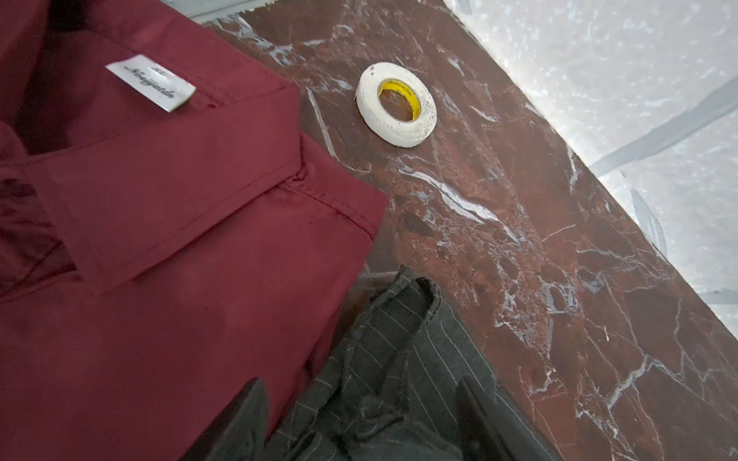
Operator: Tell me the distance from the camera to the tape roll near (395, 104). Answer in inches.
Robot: 10.2 inches
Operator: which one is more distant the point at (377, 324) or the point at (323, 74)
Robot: The point at (323, 74)
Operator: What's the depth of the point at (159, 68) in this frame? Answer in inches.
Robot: 6.1 inches
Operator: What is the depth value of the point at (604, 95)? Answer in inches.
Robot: 13.1 inches
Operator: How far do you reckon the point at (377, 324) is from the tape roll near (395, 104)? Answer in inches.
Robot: 7.2 inches
